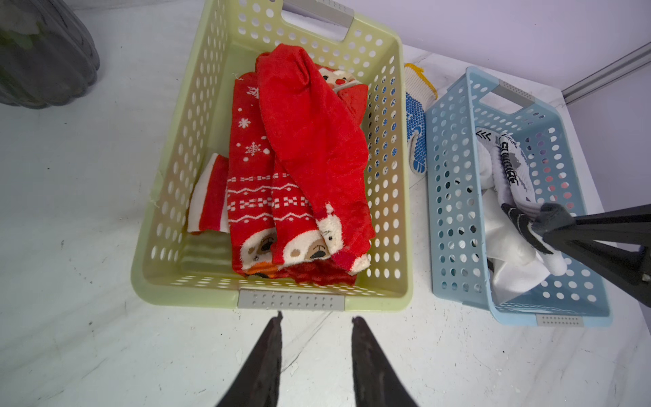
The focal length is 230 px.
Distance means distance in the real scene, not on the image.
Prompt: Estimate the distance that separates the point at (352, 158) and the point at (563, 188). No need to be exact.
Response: about 14 inches

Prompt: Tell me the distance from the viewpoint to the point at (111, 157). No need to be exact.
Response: about 9 inches

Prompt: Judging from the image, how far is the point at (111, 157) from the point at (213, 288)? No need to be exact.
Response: about 7 inches

